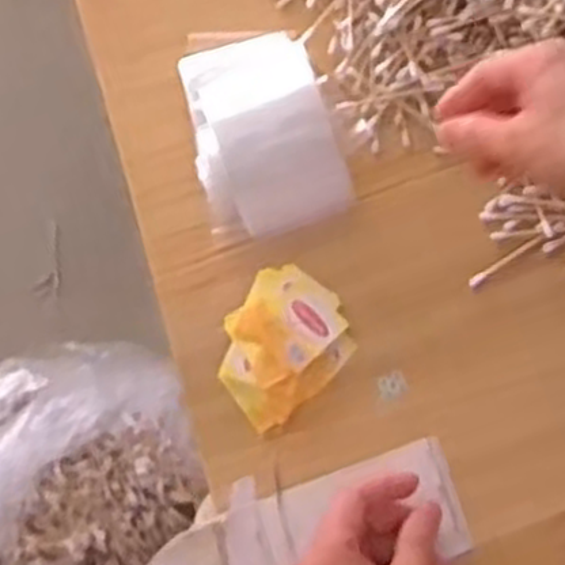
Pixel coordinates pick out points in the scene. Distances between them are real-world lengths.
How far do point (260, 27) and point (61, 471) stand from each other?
0.49 metres

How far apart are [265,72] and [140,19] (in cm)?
9.7

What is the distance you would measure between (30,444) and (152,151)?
39.3cm

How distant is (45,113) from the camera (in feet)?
3.69

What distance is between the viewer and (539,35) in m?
0.55

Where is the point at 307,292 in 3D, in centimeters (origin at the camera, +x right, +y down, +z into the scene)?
(1.5, 0.5, 57.1)

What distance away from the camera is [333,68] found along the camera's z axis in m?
0.59

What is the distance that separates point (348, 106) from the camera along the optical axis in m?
0.59

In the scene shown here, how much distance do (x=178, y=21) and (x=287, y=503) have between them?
0.963 ft

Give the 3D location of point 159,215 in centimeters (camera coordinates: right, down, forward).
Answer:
(-7.1, -4.1, 59.4)

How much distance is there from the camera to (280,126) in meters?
0.56

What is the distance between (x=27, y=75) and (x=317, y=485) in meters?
0.73

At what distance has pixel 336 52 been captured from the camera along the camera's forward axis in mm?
596

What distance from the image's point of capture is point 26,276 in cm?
108.0

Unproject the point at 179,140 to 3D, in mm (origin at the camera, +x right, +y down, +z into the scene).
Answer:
(-61, -86, 597)

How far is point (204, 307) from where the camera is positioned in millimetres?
575

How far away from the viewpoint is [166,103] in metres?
0.60
